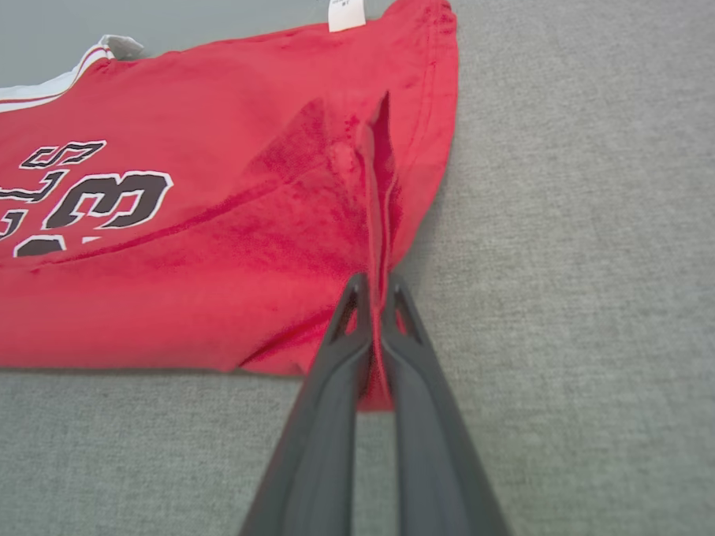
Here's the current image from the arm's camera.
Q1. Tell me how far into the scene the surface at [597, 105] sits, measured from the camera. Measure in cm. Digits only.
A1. 15.8

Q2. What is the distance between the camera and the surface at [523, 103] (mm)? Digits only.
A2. 168

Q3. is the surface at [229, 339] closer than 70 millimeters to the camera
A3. Nope.

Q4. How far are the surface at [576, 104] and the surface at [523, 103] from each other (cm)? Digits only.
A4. 2.3

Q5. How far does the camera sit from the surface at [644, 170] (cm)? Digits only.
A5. 13.6

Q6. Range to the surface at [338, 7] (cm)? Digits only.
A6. 23.4

